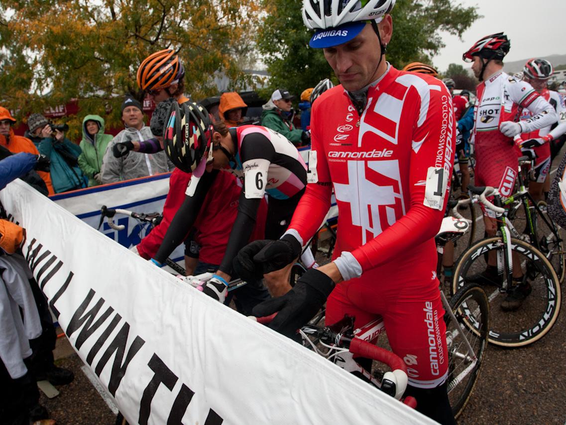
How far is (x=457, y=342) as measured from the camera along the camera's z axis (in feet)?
9.41

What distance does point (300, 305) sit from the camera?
133cm

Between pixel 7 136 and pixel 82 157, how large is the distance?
1285mm

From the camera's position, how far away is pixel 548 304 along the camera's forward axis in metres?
3.46

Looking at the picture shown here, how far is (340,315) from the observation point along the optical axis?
213 centimetres

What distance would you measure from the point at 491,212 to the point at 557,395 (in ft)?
5.23

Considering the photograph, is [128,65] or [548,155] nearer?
[548,155]

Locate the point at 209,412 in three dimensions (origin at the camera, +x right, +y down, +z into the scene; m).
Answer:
(-0.22, 0.60, 1.20)

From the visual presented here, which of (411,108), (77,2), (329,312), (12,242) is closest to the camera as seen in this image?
(411,108)

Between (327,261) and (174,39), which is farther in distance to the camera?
(174,39)

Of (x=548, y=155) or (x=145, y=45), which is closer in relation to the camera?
(x=548, y=155)

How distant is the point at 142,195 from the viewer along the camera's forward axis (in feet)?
14.2

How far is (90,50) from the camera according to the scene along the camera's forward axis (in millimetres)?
7365

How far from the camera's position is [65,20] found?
23.3 feet

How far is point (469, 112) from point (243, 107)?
5332 mm

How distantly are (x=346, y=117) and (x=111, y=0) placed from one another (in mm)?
7684

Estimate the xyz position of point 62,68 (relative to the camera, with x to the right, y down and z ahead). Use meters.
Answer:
(-4.31, -2.82, 7.70)

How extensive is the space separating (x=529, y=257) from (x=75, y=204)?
418cm

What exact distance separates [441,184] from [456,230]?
1.19 m

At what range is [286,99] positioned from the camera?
6755 mm

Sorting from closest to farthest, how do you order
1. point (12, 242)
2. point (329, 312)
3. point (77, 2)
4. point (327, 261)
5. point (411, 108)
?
point (411, 108), point (329, 312), point (12, 242), point (327, 261), point (77, 2)

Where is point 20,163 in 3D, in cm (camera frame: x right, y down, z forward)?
(-175, -33, 261)

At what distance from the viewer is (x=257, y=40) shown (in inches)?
515
